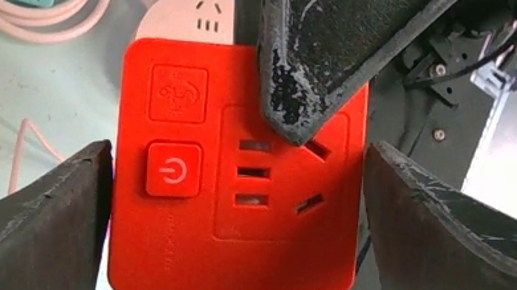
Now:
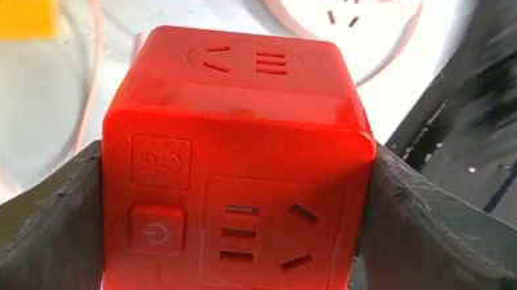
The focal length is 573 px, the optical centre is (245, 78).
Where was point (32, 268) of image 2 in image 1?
on the gripper
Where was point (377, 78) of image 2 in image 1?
hidden
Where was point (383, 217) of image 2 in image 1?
on the gripper
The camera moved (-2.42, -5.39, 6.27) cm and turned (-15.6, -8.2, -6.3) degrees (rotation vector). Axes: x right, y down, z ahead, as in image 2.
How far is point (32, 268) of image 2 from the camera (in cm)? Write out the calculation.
In image 1: it moves with the camera, so can't triangulate
Depth ≈ 8.4 cm
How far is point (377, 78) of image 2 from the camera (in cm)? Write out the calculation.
In image 1: hidden, so can't triangulate
Depth ≈ 35.7 cm
